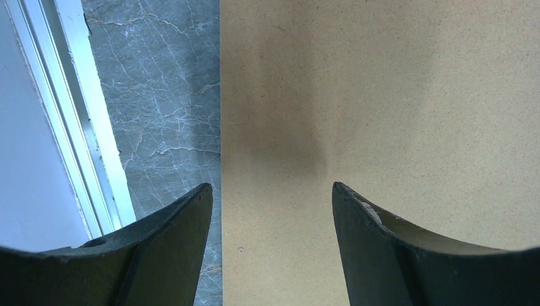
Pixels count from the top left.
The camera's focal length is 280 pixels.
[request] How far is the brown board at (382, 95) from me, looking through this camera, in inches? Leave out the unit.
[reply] 5.7
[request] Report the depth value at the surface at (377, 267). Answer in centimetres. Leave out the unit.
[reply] 8.3
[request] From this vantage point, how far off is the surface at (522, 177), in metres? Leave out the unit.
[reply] 0.159
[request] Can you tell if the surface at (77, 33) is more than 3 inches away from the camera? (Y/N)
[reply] Y
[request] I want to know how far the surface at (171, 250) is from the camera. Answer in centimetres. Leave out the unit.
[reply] 8.9
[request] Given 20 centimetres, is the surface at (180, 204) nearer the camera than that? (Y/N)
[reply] Y
